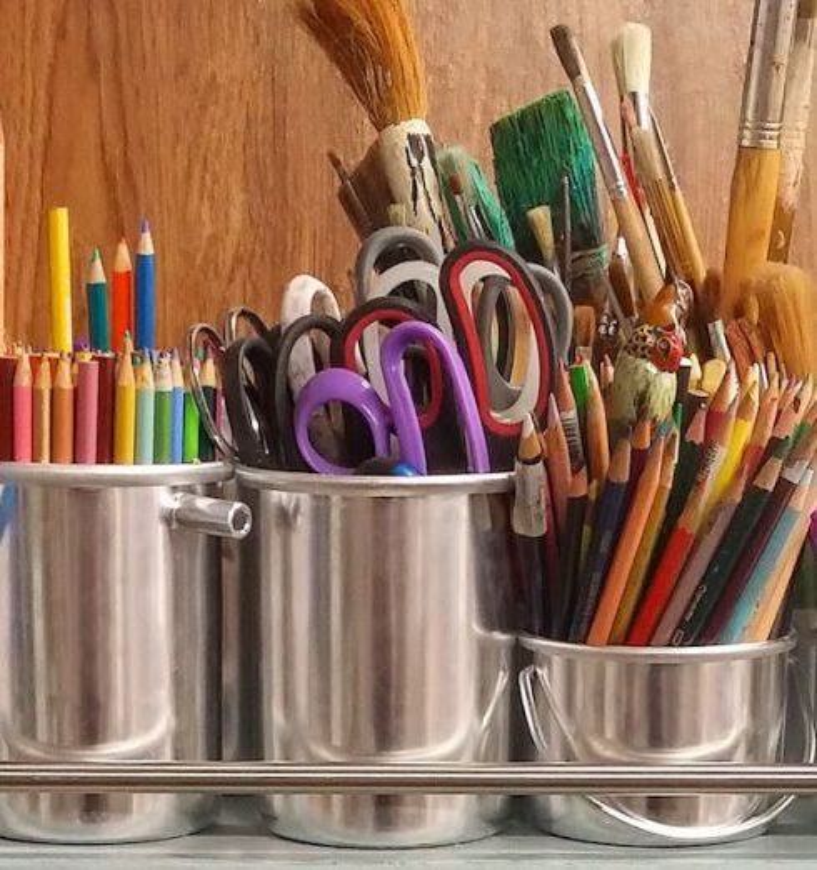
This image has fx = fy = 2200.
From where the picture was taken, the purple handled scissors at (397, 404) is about 76 cm away.
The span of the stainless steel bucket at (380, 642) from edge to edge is 9 cm.
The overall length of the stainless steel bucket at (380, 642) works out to 13 cm.
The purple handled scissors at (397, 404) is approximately 6 cm in width.
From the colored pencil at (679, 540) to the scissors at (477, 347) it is 10 cm.
